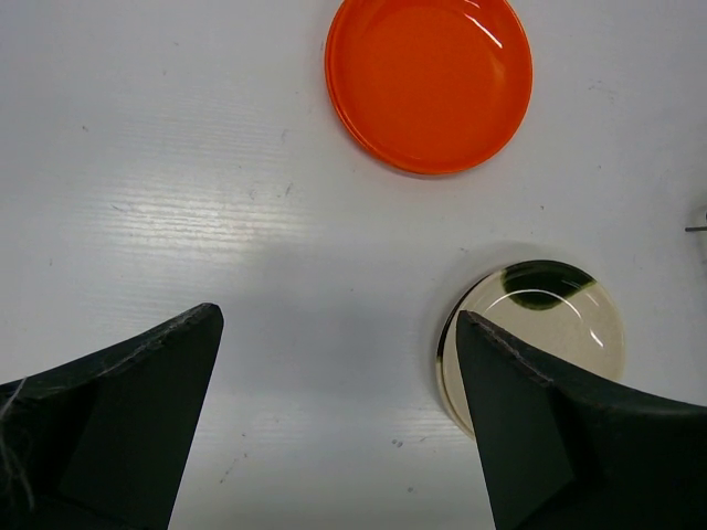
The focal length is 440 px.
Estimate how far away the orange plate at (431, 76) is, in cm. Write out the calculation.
Physical size ≈ 15.4 cm
Opposite edges: (328, 87), (530, 87)
Apparent size = 530 - 328 = 202 px
Depth = focal length · physical size / apparent size = 440 · 15.4 / 202 = 33.5 cm
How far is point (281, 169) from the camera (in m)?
0.314
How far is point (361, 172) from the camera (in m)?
0.325
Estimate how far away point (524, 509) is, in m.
0.089
